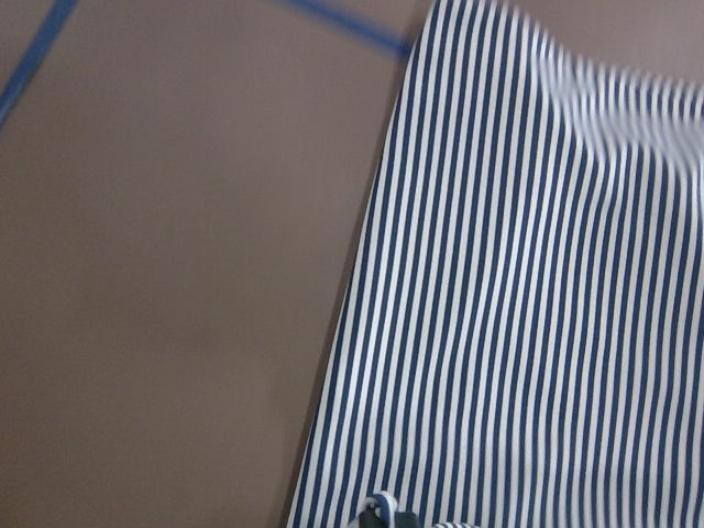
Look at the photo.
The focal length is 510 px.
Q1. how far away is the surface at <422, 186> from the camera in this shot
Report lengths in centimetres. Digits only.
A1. 25.9

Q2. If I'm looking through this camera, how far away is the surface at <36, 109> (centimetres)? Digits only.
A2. 24.9

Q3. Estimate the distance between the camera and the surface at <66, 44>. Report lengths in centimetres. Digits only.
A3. 25.5

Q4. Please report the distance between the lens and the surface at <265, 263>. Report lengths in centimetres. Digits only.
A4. 24.8

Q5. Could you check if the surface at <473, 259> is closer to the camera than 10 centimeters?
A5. No.

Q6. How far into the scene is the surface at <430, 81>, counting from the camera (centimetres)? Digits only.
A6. 26.7

